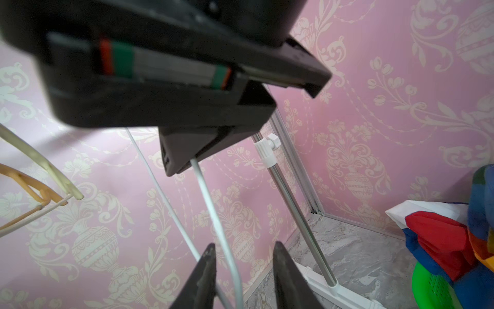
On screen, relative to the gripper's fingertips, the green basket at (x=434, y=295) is lower.
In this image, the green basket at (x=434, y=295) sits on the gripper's right.
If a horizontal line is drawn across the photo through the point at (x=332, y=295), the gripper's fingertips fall above it.
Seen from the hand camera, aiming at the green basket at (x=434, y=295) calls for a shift down.
